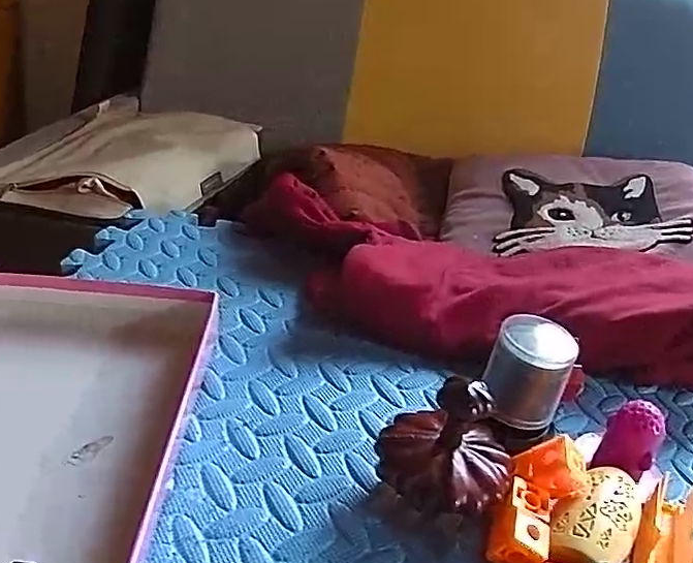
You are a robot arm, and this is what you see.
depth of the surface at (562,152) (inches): 36.9
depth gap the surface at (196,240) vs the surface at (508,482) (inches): 9.1
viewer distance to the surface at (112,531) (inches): 9.4
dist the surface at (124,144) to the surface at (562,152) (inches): 25.1
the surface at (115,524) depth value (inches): 9.5
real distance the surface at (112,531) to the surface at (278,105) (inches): 34.3
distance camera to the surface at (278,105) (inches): 40.0
